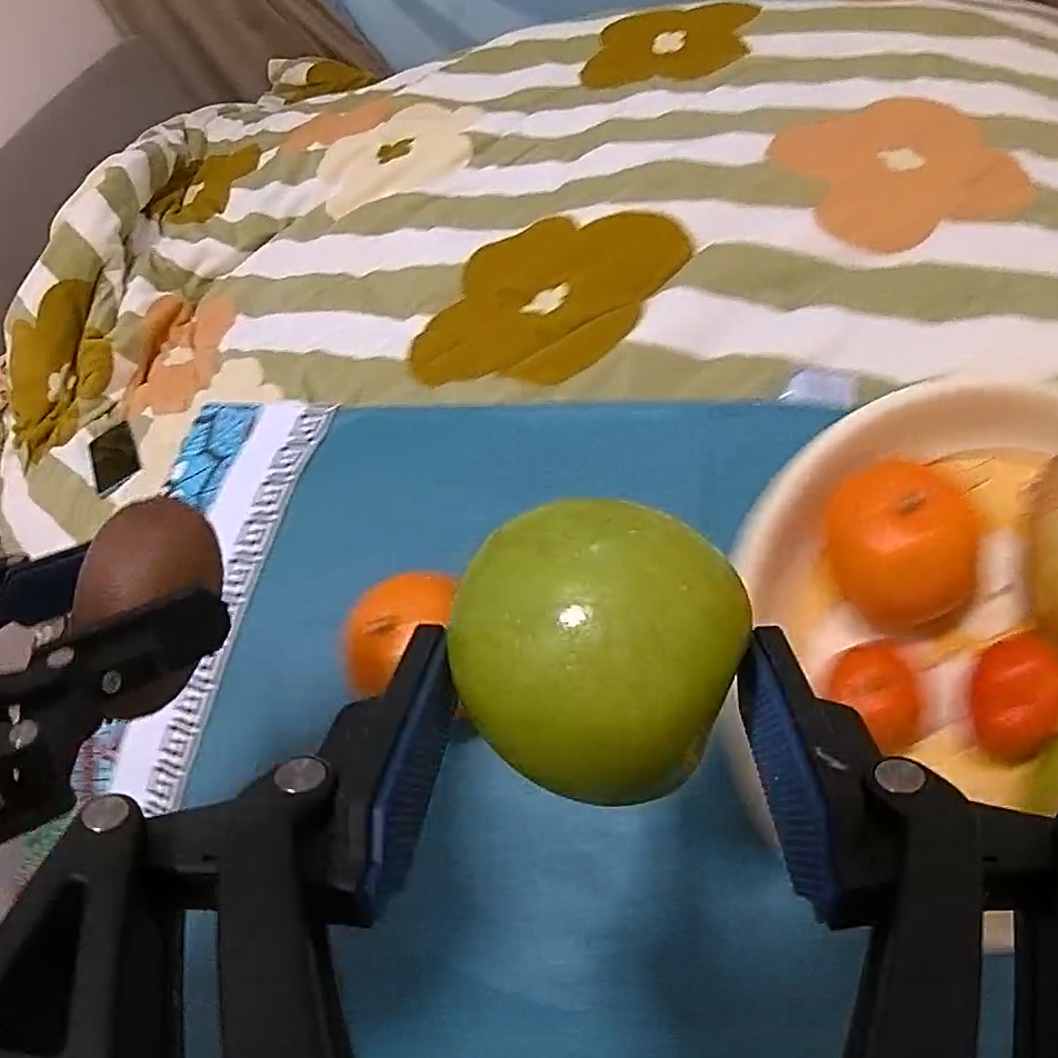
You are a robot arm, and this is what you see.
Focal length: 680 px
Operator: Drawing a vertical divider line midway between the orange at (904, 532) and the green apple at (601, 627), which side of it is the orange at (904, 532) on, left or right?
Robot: right
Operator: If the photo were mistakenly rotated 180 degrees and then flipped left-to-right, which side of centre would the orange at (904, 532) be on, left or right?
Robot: right
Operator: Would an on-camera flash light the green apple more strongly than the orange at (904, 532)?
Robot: yes
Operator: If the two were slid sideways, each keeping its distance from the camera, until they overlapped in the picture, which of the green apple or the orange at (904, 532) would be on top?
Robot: the green apple
